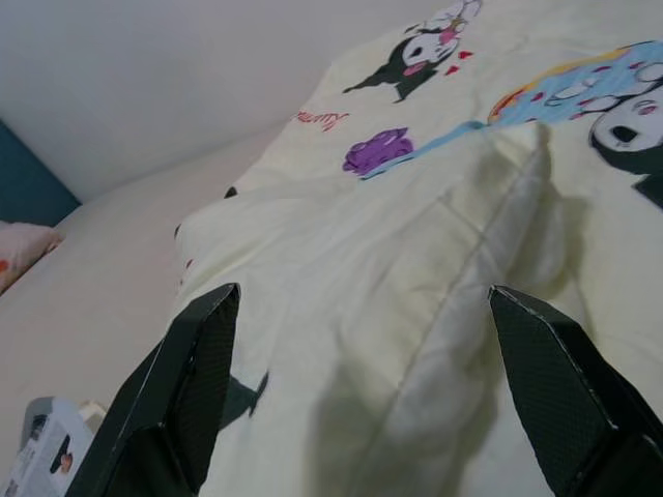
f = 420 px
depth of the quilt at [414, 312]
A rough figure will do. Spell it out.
six inches
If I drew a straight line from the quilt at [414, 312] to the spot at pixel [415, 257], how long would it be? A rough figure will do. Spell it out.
one inch
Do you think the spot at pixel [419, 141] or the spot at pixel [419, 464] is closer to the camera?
the spot at pixel [419, 464]
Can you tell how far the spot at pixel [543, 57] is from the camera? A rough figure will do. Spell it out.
nineteen inches
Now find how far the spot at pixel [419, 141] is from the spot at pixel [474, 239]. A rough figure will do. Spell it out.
thirteen inches
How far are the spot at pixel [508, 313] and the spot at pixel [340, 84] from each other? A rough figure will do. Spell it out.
thirty inches
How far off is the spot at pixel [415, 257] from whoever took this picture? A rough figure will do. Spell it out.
seven inches
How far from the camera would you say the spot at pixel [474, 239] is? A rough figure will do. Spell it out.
seven inches
